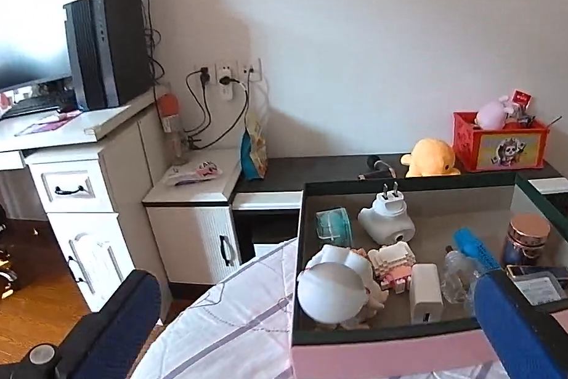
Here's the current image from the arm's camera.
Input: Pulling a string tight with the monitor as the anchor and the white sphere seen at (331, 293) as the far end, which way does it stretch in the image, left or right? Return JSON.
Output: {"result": "right"}
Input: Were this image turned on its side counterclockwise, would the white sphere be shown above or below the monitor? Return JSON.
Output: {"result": "above"}
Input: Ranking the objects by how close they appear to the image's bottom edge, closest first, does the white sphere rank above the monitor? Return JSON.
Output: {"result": "yes"}
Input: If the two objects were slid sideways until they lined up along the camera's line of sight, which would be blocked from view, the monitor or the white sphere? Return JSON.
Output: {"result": "the monitor"}
